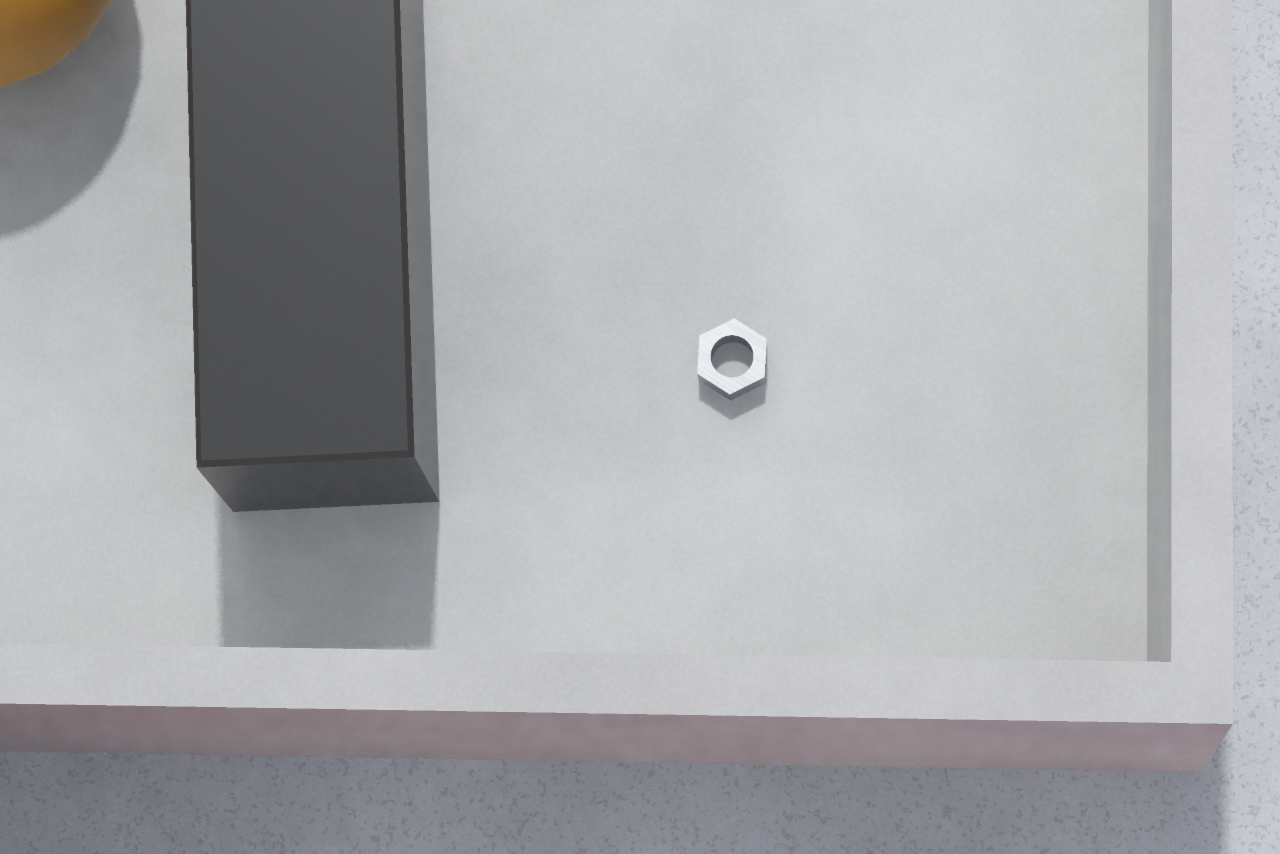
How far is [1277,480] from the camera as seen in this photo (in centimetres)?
86.5

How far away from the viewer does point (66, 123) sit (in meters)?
0.887

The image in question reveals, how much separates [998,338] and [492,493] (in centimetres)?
10.1

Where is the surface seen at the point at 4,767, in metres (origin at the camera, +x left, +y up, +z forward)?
(0.121, -0.065, 0.867)

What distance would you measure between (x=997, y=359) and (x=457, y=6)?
0.126 metres

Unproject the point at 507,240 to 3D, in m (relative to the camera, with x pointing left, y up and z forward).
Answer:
(0.026, 0.036, 0.878)

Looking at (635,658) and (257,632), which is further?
(257,632)

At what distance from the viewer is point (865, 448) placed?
0.867m

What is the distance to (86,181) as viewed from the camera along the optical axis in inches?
34.83

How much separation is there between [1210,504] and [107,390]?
221mm

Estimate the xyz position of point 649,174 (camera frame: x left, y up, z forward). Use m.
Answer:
(-0.002, 0.049, 0.879)

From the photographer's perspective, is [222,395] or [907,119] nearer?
[222,395]

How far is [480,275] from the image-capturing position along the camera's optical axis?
87.7 centimetres

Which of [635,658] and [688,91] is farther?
[688,91]

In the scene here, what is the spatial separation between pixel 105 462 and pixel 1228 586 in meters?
0.224

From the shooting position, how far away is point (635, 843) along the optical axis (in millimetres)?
858

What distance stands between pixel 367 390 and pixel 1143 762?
0.160m

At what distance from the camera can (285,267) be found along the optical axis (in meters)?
0.828

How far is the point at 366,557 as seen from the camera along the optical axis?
868mm

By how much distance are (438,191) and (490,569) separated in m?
0.075

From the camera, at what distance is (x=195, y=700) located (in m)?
0.792
